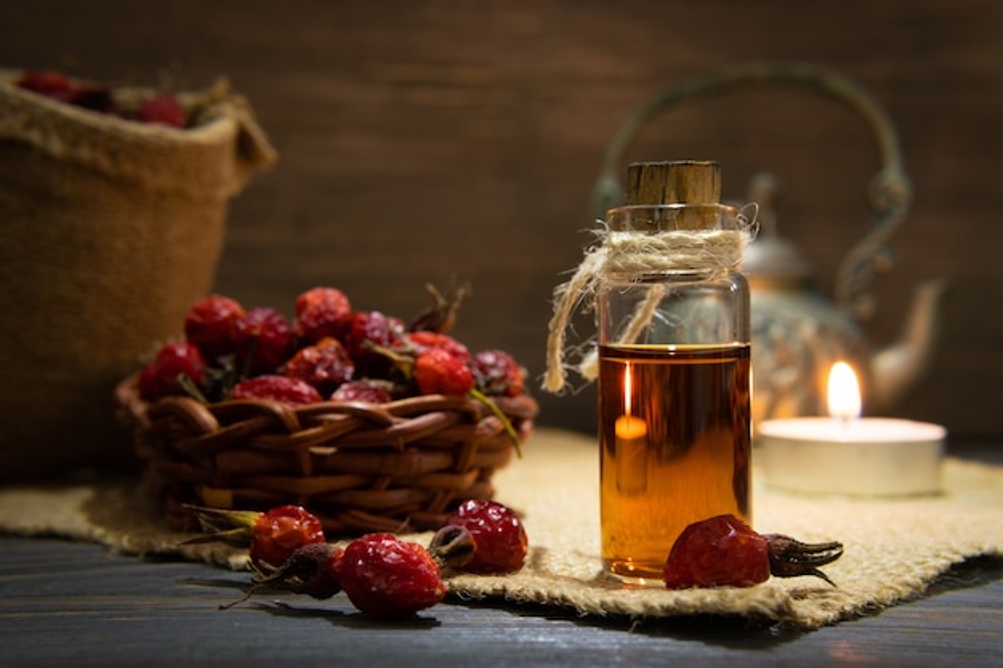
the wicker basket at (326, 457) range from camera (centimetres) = 36.6
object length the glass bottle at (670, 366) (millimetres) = 73
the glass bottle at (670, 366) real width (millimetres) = 26
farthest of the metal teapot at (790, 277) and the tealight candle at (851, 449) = metal teapot
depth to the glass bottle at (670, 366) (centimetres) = 33.9
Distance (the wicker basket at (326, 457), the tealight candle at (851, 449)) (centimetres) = 12.3
